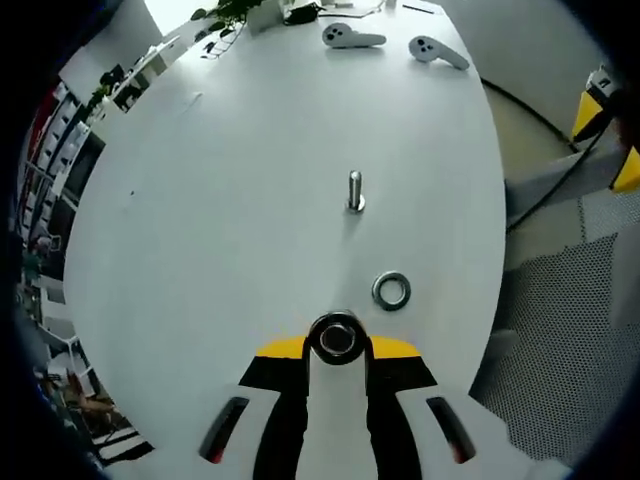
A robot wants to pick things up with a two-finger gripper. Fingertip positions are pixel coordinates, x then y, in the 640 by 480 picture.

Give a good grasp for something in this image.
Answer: [[346, 180], [370, 202]]

